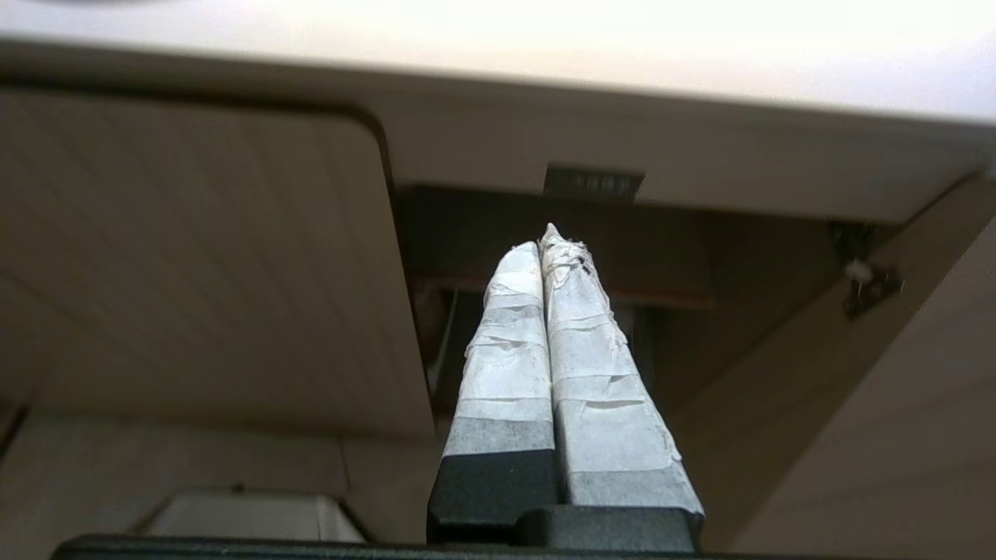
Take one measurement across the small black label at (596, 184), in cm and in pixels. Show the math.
Actual size ≈ 6.9 cm
Endpoints: (545, 180), (638, 188)
Apparent size = √((638 - 545)² + (188 - 180)²) = 93 px
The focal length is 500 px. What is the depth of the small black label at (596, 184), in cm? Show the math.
Distance = focal length · actual size / apparent size = 500 · 6.9 / 93 = 37.1 cm
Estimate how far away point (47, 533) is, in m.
0.994
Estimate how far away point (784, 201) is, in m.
0.364
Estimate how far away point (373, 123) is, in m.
0.313
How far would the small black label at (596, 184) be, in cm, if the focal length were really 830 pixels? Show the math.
Distance = focal length · actual size / apparent size = 830 · 6.9 / 93 = 61.6 cm
